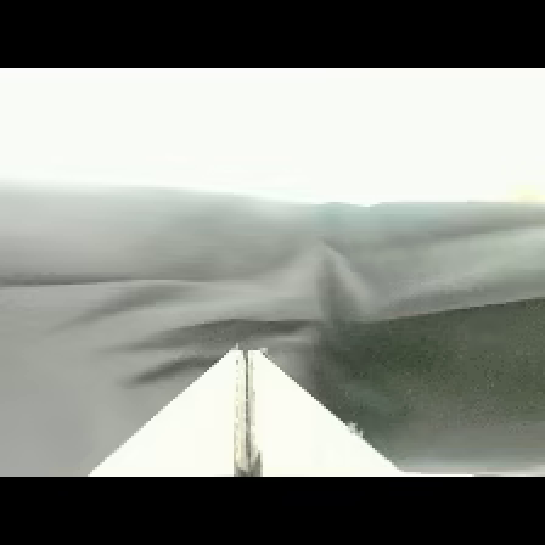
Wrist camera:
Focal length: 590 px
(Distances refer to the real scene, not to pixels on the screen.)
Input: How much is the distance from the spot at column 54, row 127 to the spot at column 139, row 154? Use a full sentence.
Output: The straight-line distance between the spot at column 54, row 127 and the spot at column 139, row 154 is 4.5cm.
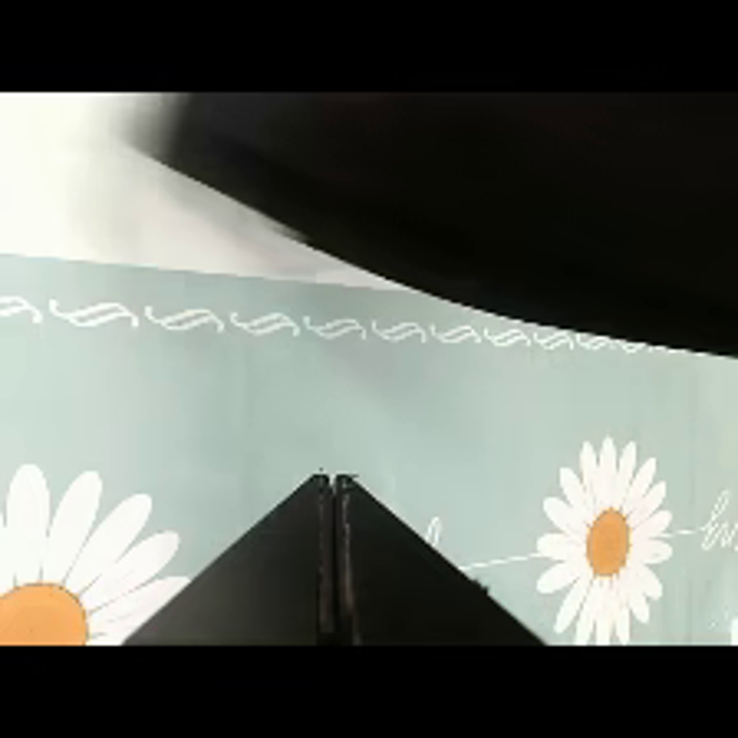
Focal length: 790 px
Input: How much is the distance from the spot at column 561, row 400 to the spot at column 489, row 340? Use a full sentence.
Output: The straight-line distance between the spot at column 561, row 400 and the spot at column 489, row 340 is 6.2cm.
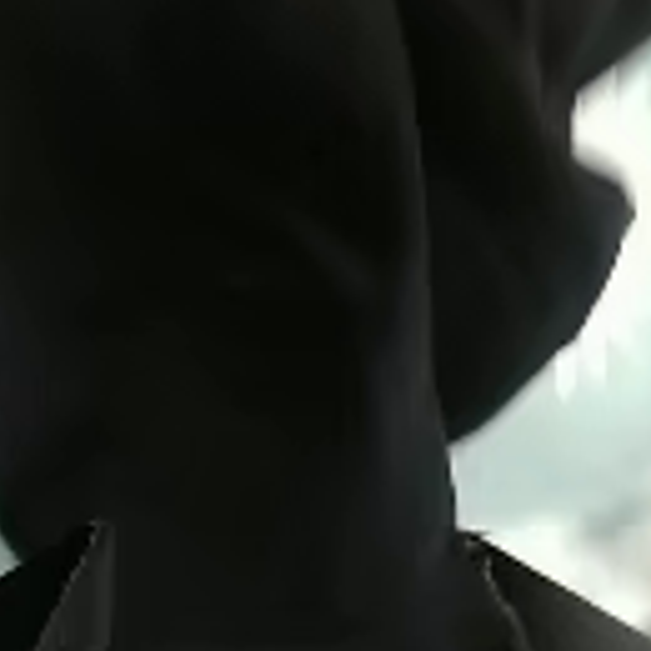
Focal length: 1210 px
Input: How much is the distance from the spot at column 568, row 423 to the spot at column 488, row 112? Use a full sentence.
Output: The straight-line distance between the spot at column 568, row 423 and the spot at column 488, row 112 is 12.4cm.
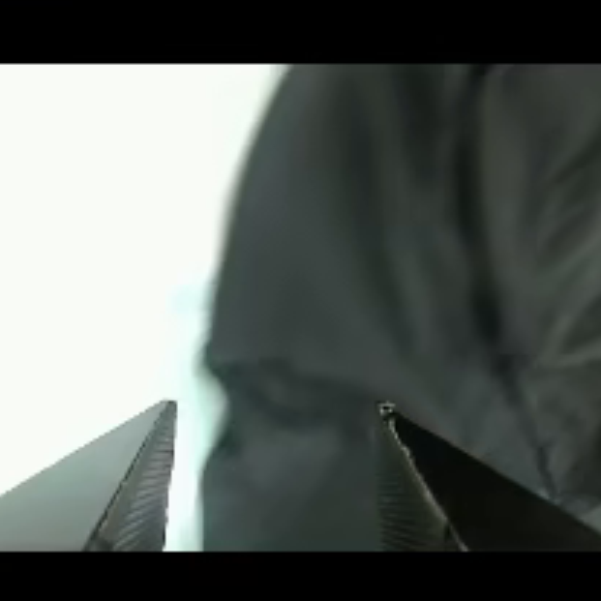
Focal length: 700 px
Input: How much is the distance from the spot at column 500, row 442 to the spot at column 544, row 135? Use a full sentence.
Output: The straight-line distance between the spot at column 500, row 442 and the spot at column 544, row 135 is 17.2cm.
